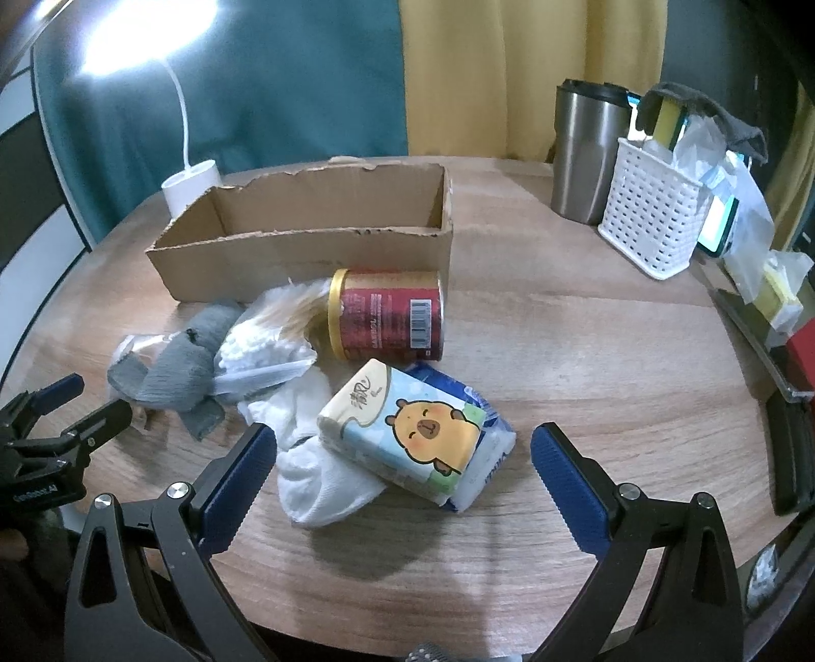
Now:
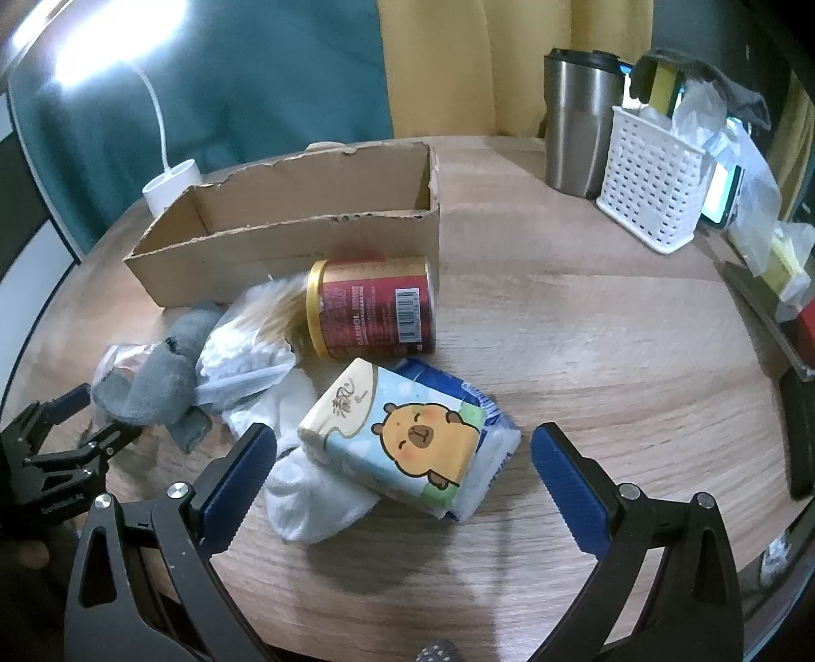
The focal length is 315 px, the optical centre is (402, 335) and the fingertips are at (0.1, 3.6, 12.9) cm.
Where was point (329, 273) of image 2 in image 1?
[350, 281]
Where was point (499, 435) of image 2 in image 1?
[496, 436]
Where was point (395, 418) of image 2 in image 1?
[406, 412]
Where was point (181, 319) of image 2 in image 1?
[201, 313]
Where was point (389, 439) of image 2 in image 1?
[400, 430]
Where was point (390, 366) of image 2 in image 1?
[401, 368]
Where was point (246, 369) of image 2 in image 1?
[265, 364]
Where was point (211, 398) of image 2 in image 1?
[229, 389]
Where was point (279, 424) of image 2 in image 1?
[295, 416]
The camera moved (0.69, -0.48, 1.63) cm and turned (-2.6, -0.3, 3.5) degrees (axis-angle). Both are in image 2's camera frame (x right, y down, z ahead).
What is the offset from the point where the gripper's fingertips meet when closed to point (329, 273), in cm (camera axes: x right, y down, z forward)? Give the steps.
In image 1: (350, 281)
Lens distortion: small
With the camera's turn undone = (350, 281) rotated by (2.6, 0.3, -3.5) degrees = (348, 269)
Parallax in x = 348 − 329 = 19 px
Pixels from centre = 348 − 402 = -54 px
Depth = (focal length × move right − pixels from centre × move ahead) / parallax = (315 × 0.69 − (-54) × 1.63) / 19 = (217.35 − (-88.02)) / 19 = 305.37 / 19 = 16.1 cm
Right of the camera ≈ -3.9 cm
Down from the camera ≈ -3.3 cm
Offset = (right, down, depth) − fingertips = (-3.9, -3.3, 16.1) − (0.1, 3.6, 12.9) = (-4.0, -6.9, 3.2) cm
If I closed now, would that point be between the fingertips? no
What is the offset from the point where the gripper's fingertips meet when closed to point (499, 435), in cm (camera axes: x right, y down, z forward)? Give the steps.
In image 1: (496, 436)
Lens distortion: small
With the camera's turn undone = (496, 436) rotated by (2.6, 0.3, -3.5) degrees = (502, 415)
Parallax in y = 415 − 435 = -20 px
Pixels from centre = 415 − 335 = 80 px
Depth = (focal length × move down − pixels from centre × move ahead) / parallax = (315 × (-0.48) − 80 × 1.63) / (-20) = (-151.2 − 130.4) / (-20) = -281.6 / (-20) = 14.1 cm
Right of the camera ≈ 4.7 cm
Down from the camera ≈ 4.8 cm
Offset = (right, down, depth) − fingertips = (4.7, 4.8, 14.1) − (0.1, 3.6, 12.9) = (4.6, 1.2, 1.2) cm
If I closed now, would that point be between the fingertips? maybe
